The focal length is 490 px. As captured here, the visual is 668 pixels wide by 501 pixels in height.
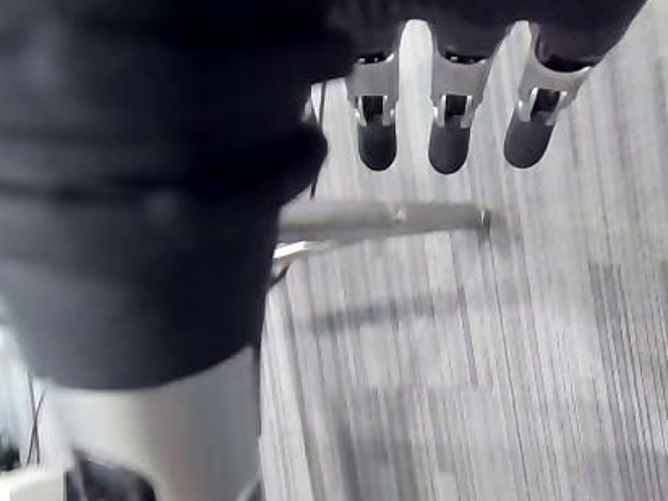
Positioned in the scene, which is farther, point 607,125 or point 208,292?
point 607,125

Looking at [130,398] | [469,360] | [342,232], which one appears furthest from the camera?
[469,360]

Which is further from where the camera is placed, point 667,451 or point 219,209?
point 667,451

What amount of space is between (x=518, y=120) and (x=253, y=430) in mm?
116

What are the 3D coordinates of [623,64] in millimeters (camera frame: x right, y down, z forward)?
(310, -200, 504)

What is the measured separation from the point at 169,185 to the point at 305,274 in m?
0.783

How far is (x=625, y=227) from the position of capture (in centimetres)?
52.0

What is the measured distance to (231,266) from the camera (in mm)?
65

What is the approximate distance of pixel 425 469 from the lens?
28.50 inches

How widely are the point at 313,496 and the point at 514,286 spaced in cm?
55.2

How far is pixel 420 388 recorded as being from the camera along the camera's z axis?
71.4 cm

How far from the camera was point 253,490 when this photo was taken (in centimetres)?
9.9

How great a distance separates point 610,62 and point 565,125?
0.254 ft

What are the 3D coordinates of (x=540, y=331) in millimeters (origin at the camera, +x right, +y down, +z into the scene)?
(259, 101, 591)

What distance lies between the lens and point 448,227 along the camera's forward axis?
0.580m

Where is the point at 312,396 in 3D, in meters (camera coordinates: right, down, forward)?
(-0.037, 0.255, 0.856)

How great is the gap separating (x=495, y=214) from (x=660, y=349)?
24.0 cm

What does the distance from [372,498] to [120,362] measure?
2.731 ft

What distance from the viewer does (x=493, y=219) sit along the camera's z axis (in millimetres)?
612

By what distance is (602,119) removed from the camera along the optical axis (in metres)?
0.523

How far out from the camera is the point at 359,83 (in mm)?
125

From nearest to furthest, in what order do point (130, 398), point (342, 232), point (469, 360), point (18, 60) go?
point (18, 60) < point (130, 398) < point (342, 232) < point (469, 360)
